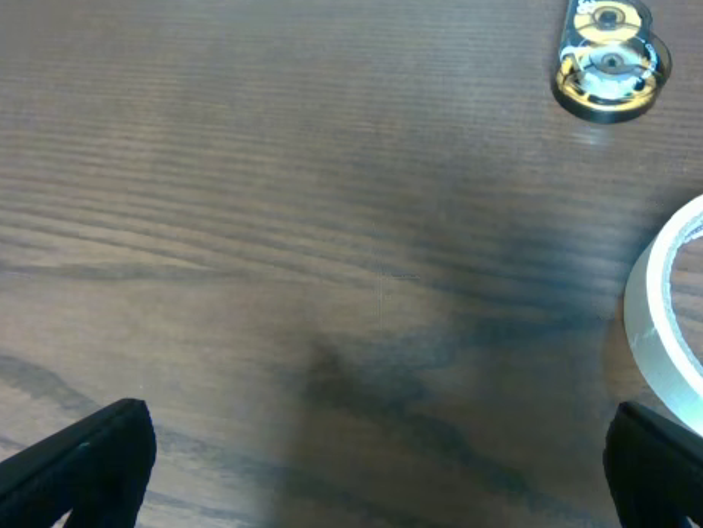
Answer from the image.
**Moving forward 2.7 inches, would the gripper's fingertips go farther than the black-and-yellow correction tape dispenser? Answer yes or no.**
no

**Are the robot's fingers to the right of the black-and-yellow correction tape dispenser? Answer yes or no.**
no

